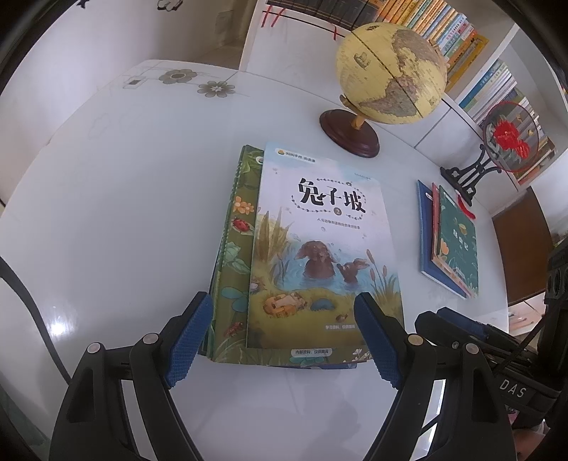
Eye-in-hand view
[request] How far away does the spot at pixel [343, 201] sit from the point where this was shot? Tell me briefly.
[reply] Approximately 9.7 inches.
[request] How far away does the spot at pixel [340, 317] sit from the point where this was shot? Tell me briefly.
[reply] Approximately 7.3 inches.
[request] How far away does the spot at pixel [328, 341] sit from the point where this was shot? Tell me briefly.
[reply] Approximately 6.8 inches.
